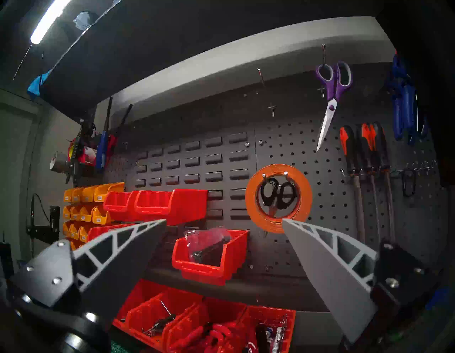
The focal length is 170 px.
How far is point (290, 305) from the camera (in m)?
0.353
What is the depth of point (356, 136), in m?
0.340
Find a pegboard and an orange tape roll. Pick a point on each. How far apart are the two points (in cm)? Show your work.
Pegboard: at (209, 144), depth ~ 50.1 cm
Orange tape roll: at (269, 223), depth ~ 29.1 cm
Difference in the image plane ~ 21.1 cm
Depth difference = 50.1 - 29.1 = 21.0 cm
Total distance = sqrt(difference in the image plane**2 + depth difference**2) = sqrt(21.1**2 + 21.0**2) = 29.8 cm
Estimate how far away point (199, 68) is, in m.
0.729
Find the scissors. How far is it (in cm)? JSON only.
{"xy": [334, 86], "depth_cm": 30.8}
